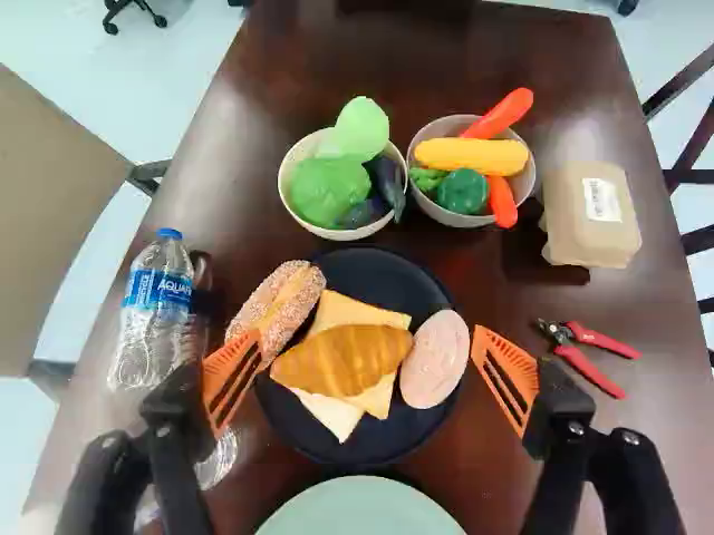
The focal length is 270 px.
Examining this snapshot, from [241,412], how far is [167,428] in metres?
0.234

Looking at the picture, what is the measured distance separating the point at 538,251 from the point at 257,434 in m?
0.426

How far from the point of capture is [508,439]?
0.968ft

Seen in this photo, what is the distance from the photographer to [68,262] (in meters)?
0.483

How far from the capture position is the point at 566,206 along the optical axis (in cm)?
32.8

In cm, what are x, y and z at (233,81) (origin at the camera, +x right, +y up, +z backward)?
(-24.6, 35.9, -48.2)

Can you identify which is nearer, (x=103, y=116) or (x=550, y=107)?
(x=550, y=107)

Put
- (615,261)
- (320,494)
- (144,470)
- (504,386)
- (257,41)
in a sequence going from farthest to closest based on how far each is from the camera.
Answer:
(257,41) > (615,261) > (320,494) > (504,386) > (144,470)

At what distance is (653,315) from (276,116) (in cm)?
62.9

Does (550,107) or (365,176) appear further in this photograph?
(550,107)

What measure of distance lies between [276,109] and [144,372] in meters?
0.437

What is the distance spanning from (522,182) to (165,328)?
0.473m

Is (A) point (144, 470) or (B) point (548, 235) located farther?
(B) point (548, 235)

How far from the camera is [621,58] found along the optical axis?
1.659ft

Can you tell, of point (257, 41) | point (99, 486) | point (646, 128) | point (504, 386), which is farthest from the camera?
point (257, 41)

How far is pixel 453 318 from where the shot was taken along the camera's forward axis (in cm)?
29.6

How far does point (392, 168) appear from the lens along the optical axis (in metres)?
0.330

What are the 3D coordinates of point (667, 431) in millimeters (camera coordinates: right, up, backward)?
(345, -178, -291)

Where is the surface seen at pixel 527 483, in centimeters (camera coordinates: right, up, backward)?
(17.0, -22.1, -28.1)

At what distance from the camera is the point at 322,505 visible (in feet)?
0.865

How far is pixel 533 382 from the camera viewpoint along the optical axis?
0.122 m

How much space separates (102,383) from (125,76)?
6.859 ft

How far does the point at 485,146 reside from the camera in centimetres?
34.1
